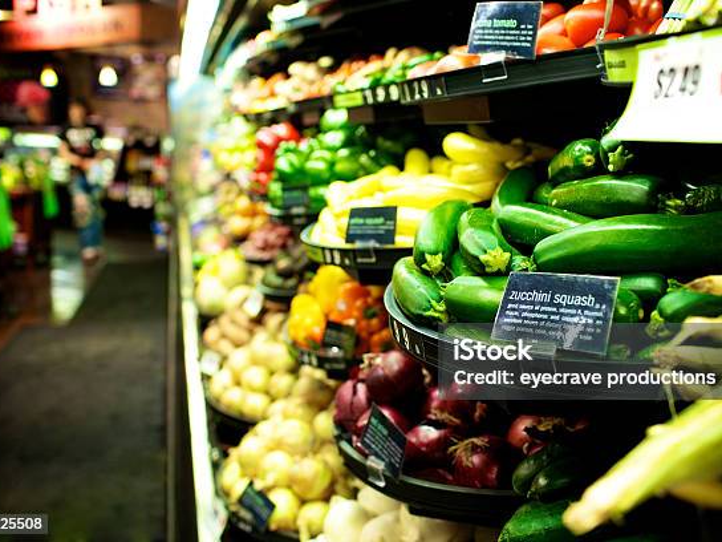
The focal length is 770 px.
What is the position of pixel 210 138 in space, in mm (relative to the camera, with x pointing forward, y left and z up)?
(7484, 1453, 1274)

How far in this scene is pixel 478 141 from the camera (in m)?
1.91

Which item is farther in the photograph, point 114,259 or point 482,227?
point 114,259

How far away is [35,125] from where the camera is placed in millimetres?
17272

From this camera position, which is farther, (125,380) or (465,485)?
(125,380)

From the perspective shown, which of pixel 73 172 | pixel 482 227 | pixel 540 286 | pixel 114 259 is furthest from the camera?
pixel 73 172

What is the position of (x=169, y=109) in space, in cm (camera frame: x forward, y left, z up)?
(1044, 258, 217)

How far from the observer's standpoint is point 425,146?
257 cm

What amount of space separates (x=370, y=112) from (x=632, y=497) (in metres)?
1.72

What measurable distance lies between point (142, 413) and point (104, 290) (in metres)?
4.22

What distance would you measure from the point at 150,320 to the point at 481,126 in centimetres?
587

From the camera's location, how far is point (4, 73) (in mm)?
15271

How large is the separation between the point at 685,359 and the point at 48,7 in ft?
34.2

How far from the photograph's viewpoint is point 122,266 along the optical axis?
409 inches

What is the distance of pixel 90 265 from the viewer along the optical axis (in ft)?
35.2

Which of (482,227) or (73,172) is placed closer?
(482,227)

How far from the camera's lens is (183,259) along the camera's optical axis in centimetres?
562

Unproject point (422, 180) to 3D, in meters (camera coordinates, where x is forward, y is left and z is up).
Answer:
(2.07, -0.16, 0.24)

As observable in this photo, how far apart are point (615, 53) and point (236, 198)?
4360mm

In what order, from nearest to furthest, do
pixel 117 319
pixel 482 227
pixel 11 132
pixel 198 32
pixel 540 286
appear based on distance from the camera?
pixel 540 286, pixel 482 227, pixel 198 32, pixel 117 319, pixel 11 132

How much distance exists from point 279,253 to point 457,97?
2469 millimetres

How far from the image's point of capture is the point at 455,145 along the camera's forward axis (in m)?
1.95

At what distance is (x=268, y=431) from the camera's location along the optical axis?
2.61 m
